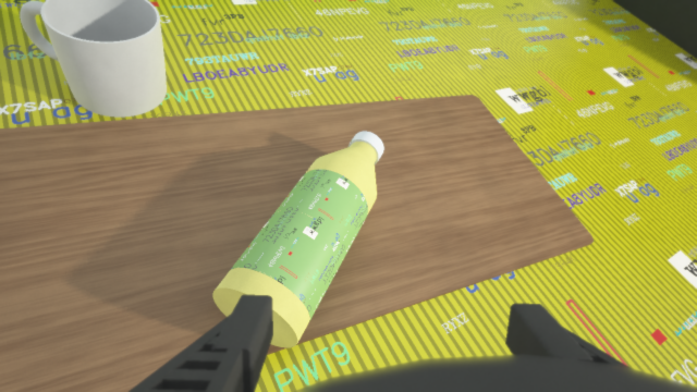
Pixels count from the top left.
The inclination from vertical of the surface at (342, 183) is 83°.
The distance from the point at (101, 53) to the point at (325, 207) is 209 mm.
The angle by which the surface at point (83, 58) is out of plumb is 0°.
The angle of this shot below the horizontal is 50°.
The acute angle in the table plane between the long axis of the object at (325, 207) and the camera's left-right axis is 65°.
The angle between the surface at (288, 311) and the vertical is 54°.
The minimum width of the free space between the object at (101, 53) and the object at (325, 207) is 161 mm.
